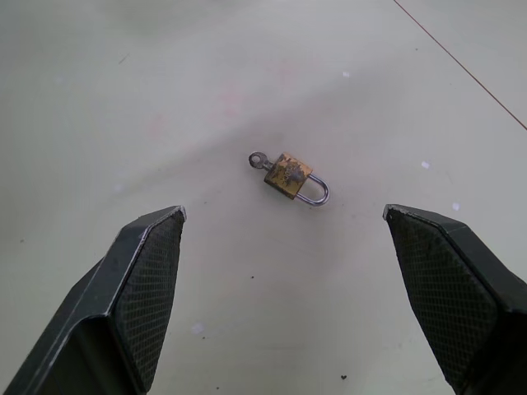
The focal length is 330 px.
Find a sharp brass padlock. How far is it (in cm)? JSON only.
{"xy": [288, 173], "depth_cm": 20.0}
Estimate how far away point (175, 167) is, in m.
0.21
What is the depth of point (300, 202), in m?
0.20
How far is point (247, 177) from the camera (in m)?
0.21
